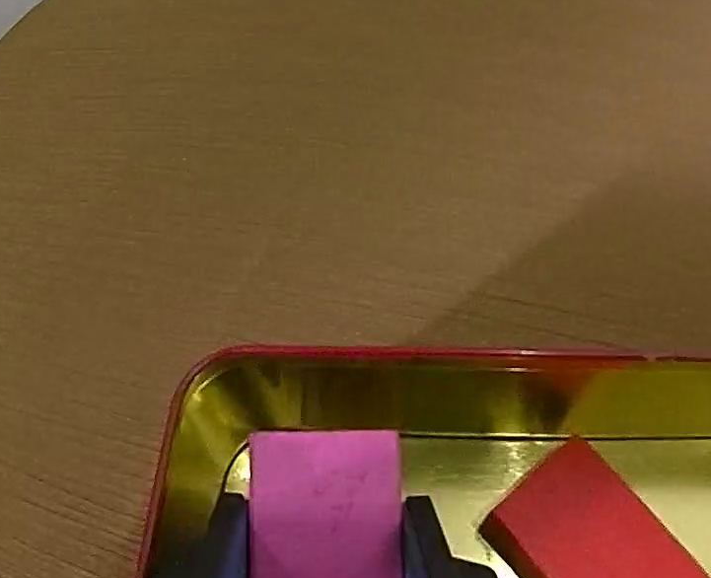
The surface at [222, 136] nearer to the lens than the surface at [388, 234]?
no
What depth does the camera see the surface at [196, 14] at? No need to be exact. Don't use digits.
two hundred seventy-nine millimetres
How far into the scene is the surface at [566, 312], counting from the camera? No need to be exact. Don't use digits.
one hundred seventy millimetres
What distance separates the surface at [222, 136] from the surface at [153, 366]? No need to be exact. Don't use digits.
ninety-six millimetres
Find the real distance, not the image one, between the surface at [648, 269] and the surface at [388, 234]. No need to be exact. Don't use digits.
eighty-four millimetres
